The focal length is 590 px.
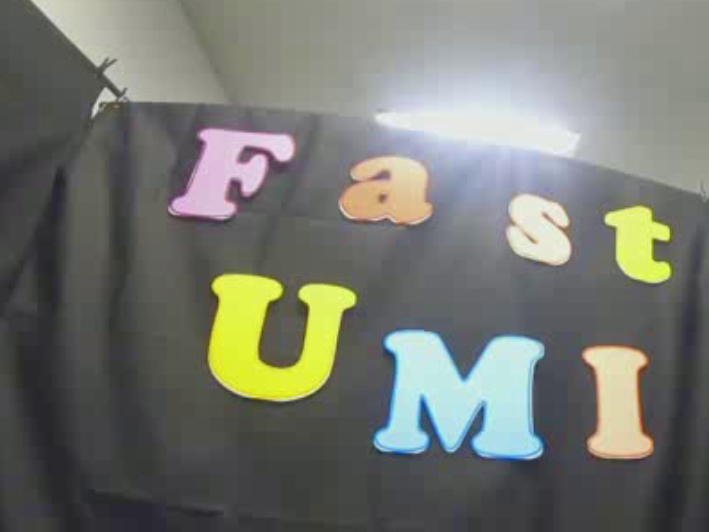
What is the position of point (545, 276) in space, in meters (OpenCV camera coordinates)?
(0.458, 0.018, 1.383)

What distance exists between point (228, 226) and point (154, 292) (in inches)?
10.29

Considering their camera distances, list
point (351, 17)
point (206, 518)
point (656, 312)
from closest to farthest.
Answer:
point (206, 518) → point (656, 312) → point (351, 17)

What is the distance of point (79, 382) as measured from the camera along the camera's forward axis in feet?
3.800

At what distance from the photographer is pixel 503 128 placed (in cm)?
285.4

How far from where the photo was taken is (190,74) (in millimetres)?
2592

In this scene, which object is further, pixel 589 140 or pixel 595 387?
pixel 589 140

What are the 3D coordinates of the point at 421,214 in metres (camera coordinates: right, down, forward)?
(0.162, -0.153, 1.481)

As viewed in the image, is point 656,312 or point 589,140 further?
point 589,140

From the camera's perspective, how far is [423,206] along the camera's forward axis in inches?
58.82

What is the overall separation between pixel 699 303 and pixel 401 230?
793 millimetres

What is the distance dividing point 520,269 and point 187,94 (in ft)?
6.325

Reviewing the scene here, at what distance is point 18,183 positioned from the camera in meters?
1.244

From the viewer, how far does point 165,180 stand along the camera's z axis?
57.84 inches

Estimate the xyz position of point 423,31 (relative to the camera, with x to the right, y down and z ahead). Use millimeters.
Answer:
(241, -1249, 2490)

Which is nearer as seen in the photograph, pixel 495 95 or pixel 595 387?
pixel 595 387

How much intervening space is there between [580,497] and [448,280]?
0.644m

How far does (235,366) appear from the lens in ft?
4.060

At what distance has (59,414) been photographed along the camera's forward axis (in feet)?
3.683

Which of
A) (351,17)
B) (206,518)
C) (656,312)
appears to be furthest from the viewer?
(351,17)

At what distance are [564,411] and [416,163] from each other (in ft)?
2.729

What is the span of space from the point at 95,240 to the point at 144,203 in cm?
15.9

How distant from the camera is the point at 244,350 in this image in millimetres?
1259
